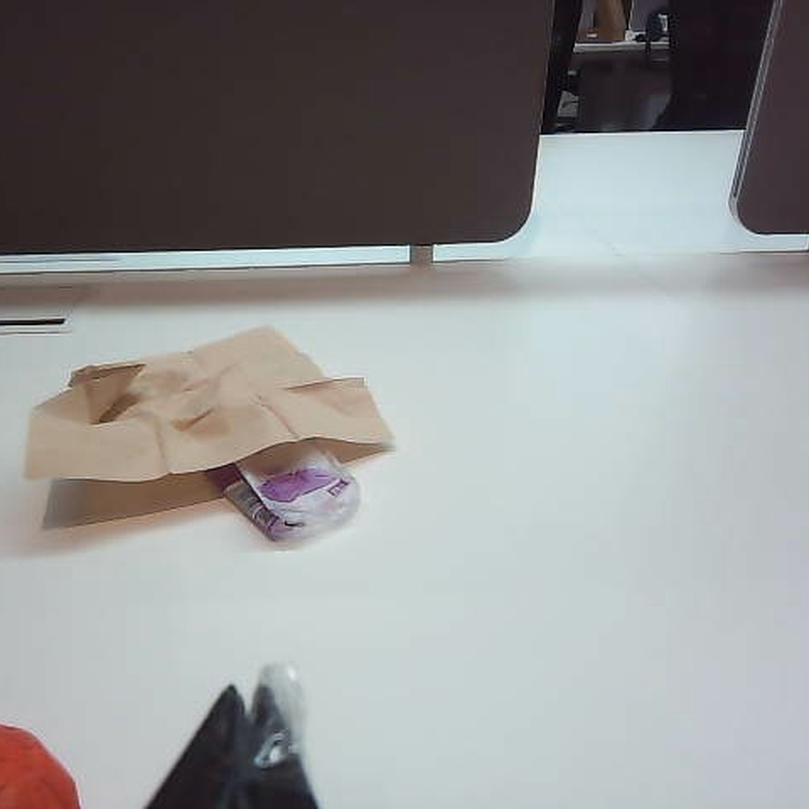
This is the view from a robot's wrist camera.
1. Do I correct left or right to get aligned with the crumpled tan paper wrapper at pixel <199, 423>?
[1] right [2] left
[2]
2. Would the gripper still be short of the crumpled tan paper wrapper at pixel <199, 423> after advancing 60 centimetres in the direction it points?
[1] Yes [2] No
[2]
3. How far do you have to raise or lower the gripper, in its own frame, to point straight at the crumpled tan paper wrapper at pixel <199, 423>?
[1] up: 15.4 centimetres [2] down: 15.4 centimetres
[2]
